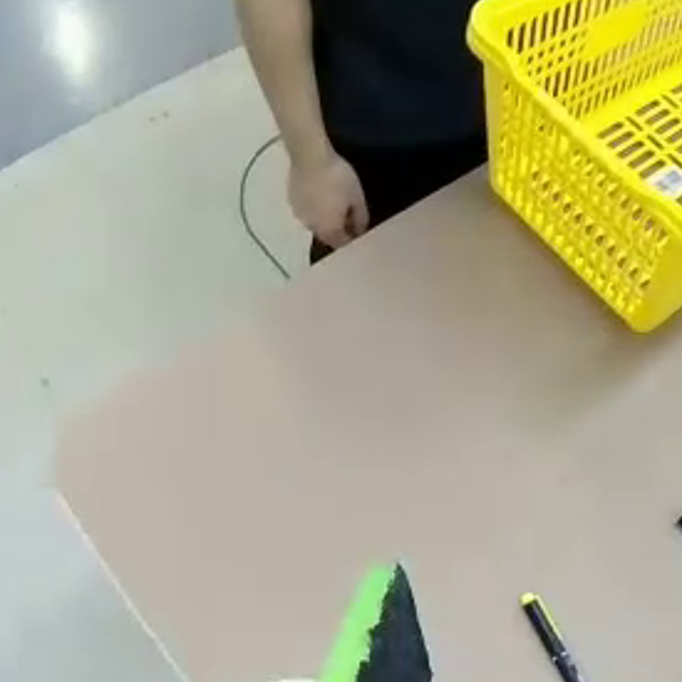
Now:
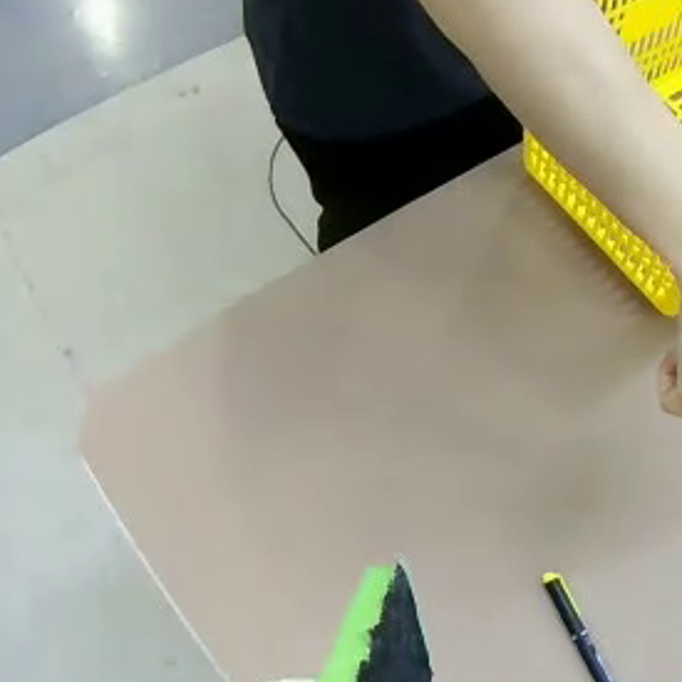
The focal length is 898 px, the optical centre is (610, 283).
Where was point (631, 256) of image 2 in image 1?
[600, 273]
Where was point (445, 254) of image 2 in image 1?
[414, 276]
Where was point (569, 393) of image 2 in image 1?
[542, 411]
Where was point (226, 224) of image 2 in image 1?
[200, 249]
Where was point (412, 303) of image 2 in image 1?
[383, 326]
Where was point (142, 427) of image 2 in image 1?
[117, 458]
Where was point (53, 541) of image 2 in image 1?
[36, 572]
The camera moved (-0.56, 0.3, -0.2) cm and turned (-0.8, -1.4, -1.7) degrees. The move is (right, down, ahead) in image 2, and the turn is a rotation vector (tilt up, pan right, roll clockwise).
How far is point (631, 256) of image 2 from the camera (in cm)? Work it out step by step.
In image 1: (600, 273)
Lens distortion: small
Corrected for the turn = (600, 273) rotated by (0.8, 1.4, 1.7) degrees = (622, 260)
Parallax in x = 622 - 631 = -9 px, too small to triangulate
Depth by eye: about 70.0 cm
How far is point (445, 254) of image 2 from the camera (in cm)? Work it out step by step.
In image 1: (414, 276)
Lens distortion: small
Corrected for the turn = (414, 276) rotated by (0.8, 1.4, 1.7) degrees = (437, 258)
Parallax in x = 437 - 445 = -8 px, too small to triangulate
Depth by eye: about 70.3 cm
